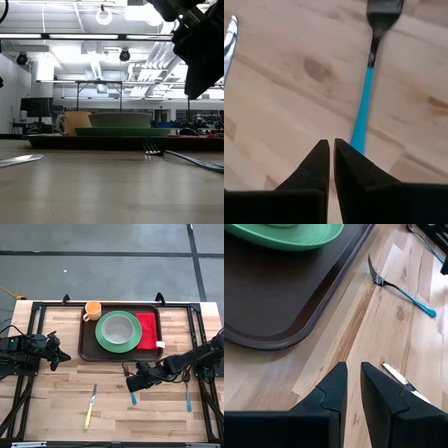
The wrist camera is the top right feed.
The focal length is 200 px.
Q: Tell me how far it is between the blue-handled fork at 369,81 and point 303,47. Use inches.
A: approx. 2.9 in
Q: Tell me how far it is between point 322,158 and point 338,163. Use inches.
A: approx. 0.4 in
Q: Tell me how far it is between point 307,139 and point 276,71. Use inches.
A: approx. 3.2 in
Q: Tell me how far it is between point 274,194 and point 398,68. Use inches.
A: approx. 5.9 in
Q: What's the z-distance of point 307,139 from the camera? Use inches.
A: approx. 8.5 in
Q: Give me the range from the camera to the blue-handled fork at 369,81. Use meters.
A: approx. 0.169 m
